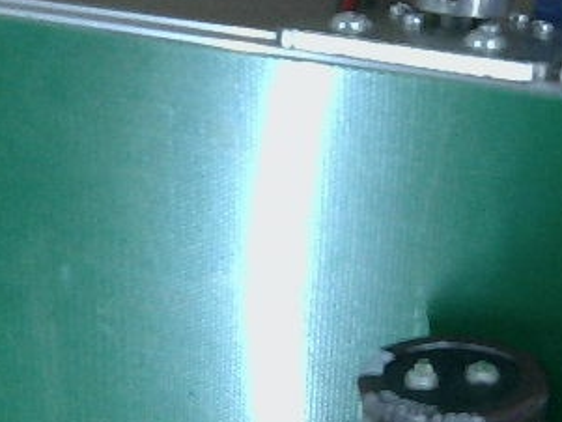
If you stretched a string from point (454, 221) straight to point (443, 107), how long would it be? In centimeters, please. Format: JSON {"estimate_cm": 2.0}
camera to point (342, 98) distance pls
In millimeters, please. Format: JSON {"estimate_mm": 150}
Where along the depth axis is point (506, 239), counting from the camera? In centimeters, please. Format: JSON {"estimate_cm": 14.4}
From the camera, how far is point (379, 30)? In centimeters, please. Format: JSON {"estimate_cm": 15.6}
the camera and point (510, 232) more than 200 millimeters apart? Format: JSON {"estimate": false}
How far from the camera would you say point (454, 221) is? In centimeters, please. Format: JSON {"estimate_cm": 14.7}
